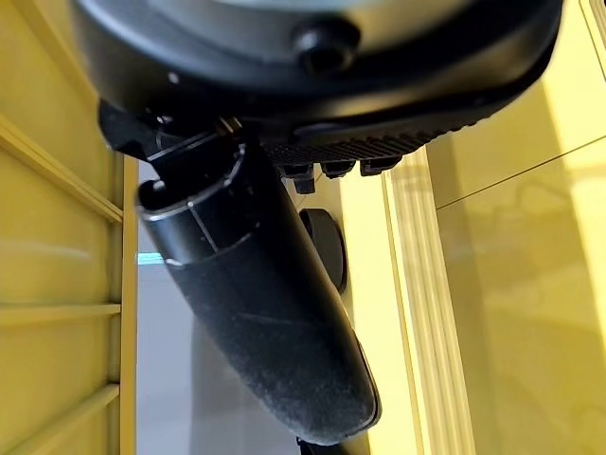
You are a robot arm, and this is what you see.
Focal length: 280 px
Of the surface at [38, 415] and the surface at [102, 311], the one with the larger depth is the surface at [102, 311].
Seen from the camera, the surface at [119, 383] lies at a depth of 521 mm.
The surface at [132, 300] appears at a camera distance of 544 mm.
